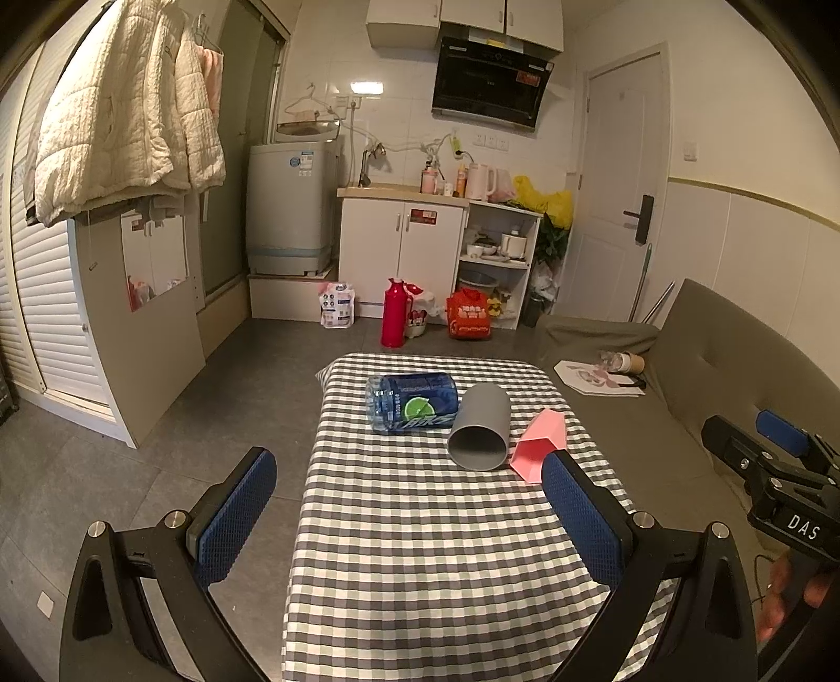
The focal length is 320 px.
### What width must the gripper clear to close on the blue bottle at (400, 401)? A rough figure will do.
I'd put it at 7 centimetres.

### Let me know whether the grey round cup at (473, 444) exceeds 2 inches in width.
yes

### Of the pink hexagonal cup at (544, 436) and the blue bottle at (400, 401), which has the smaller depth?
The pink hexagonal cup is closest.

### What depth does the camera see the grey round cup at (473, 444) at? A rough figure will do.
Roughly 40 centimetres.

